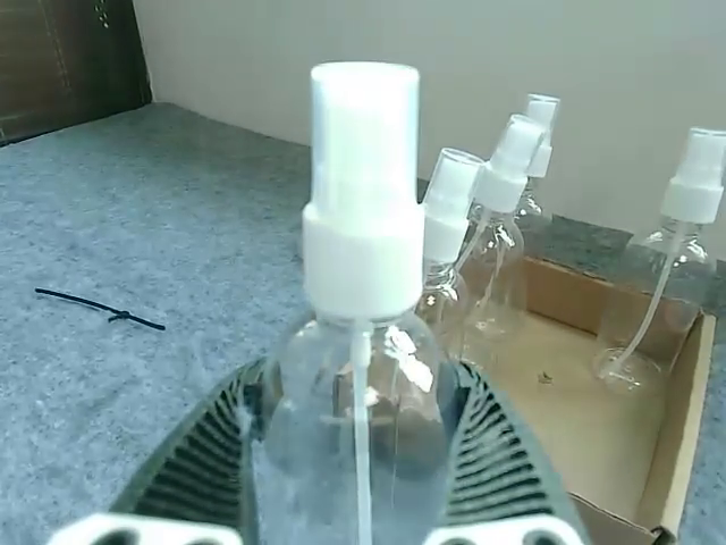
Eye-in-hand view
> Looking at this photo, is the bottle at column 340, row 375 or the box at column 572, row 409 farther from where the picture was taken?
box
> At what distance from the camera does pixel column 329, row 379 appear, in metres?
0.103
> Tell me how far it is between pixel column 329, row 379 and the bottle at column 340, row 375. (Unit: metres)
0.003
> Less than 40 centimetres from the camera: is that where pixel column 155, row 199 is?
No.
